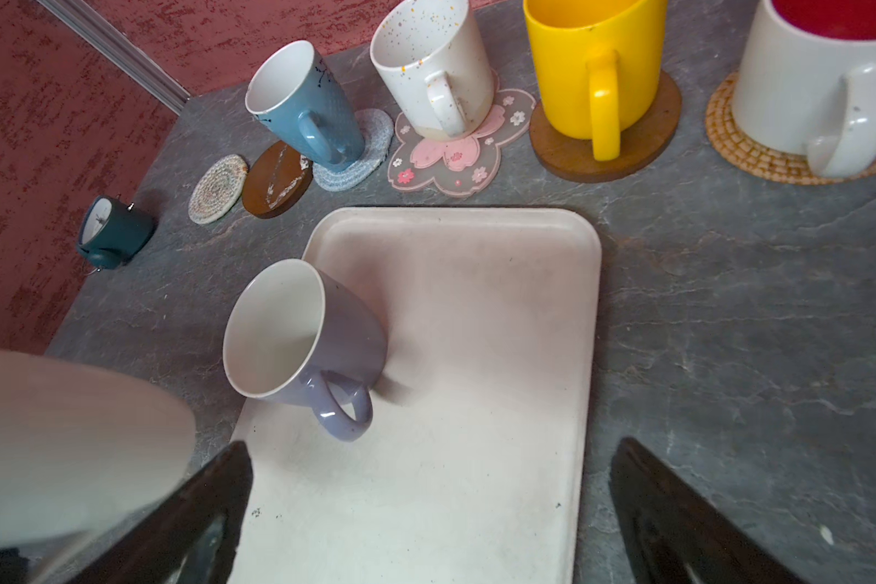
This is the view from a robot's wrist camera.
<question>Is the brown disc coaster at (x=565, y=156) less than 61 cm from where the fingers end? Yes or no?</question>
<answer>yes</answer>
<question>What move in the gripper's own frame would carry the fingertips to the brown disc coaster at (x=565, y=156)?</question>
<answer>10.9 cm right, 2.3 cm up and 23.4 cm forward</answer>
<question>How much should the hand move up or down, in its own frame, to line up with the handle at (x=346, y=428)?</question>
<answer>9.4 cm down</answer>
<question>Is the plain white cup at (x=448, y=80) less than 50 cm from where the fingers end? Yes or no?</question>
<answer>yes</answer>
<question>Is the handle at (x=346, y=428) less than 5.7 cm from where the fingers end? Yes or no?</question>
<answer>no</answer>
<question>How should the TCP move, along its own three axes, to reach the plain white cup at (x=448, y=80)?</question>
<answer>1.6 cm right, 7.3 cm up and 25.8 cm forward</answer>
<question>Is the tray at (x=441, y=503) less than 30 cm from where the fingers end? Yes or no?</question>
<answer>yes</answer>
